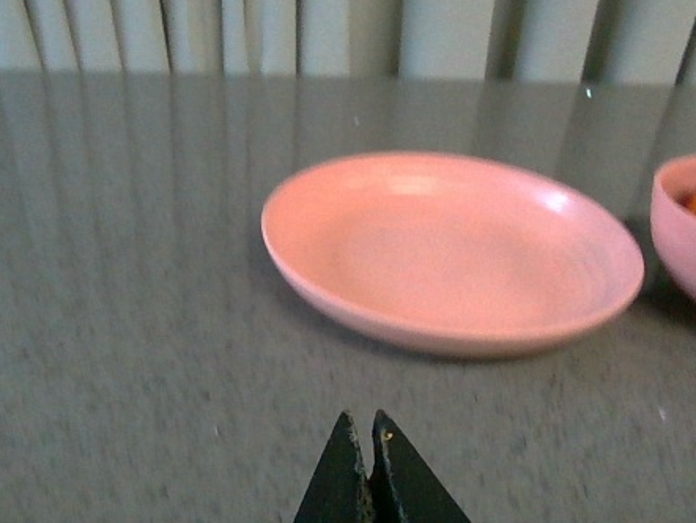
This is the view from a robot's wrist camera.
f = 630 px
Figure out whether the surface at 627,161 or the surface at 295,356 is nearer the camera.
The surface at 295,356.

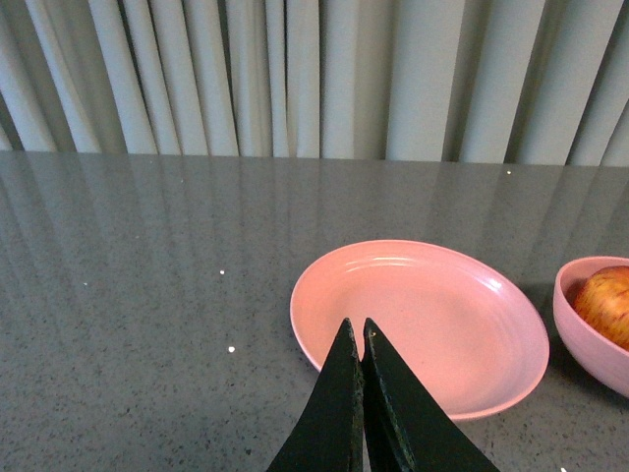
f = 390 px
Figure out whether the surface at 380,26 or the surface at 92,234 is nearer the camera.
The surface at 92,234.

